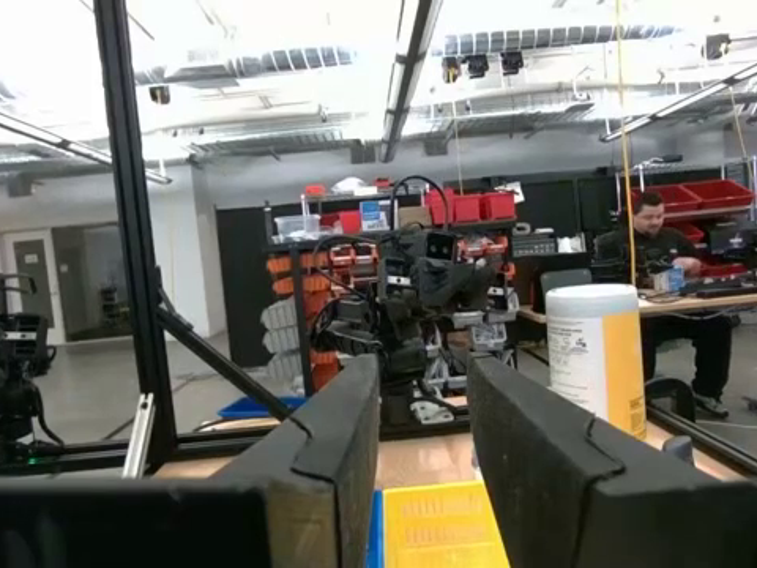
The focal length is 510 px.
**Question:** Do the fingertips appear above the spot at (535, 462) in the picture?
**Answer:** yes

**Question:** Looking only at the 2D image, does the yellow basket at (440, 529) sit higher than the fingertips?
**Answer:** no

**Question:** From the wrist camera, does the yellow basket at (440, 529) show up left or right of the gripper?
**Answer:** right

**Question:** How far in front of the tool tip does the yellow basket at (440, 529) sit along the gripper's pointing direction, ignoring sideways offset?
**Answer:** 26.9cm

